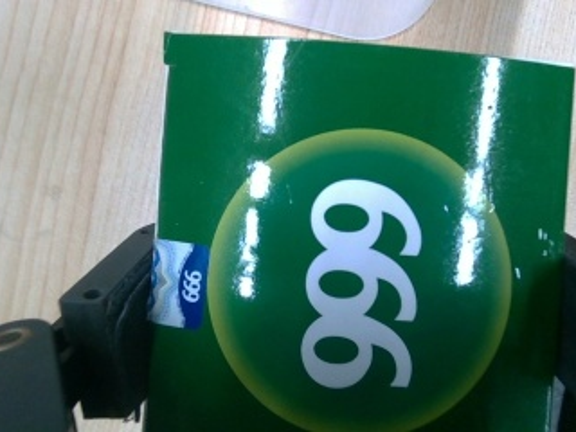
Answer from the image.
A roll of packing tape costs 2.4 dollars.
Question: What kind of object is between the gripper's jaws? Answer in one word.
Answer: Box

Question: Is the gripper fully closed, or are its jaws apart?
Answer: The gripper's jaws are apart, with an object between them.

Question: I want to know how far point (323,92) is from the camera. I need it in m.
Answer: 0.071m.

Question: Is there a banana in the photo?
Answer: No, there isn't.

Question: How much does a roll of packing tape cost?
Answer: A roll of packing tape costs 2.4 dollars.

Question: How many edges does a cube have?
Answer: Twelve edges

